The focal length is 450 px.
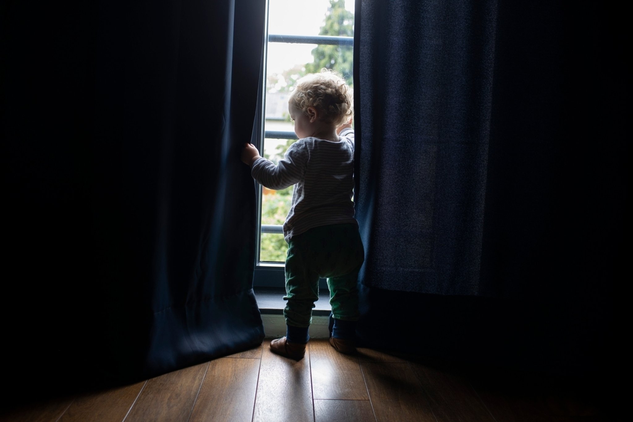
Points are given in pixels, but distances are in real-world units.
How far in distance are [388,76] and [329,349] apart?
35.5 inches

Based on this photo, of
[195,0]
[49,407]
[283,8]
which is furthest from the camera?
[283,8]

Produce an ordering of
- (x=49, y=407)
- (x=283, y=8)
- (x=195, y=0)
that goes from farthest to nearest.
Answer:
1. (x=283, y=8)
2. (x=195, y=0)
3. (x=49, y=407)

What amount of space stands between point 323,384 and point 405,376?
10.0 inches

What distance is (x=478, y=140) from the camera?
1396mm

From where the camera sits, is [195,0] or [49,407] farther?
[195,0]

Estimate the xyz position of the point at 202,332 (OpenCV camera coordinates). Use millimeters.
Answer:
(-352, 375, 1390)

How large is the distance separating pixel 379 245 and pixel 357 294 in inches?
7.4

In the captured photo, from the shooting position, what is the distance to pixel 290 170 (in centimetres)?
136

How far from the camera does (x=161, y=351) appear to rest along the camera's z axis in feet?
4.20

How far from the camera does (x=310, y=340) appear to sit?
1565mm

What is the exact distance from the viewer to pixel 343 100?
1.39 metres

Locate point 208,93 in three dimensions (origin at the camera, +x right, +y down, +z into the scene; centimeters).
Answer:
(-32, -34, 132)

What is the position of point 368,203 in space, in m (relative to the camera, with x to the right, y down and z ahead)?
(0.17, -0.03, 1.46)

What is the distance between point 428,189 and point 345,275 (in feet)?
1.24

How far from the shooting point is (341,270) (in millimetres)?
1419

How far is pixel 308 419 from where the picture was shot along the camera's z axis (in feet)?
3.59

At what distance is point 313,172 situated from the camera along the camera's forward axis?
1.38m

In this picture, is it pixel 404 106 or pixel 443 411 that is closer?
pixel 443 411

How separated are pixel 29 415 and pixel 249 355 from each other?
1.94ft

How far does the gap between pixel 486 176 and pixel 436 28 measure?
1.57 ft

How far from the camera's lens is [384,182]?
1.42m
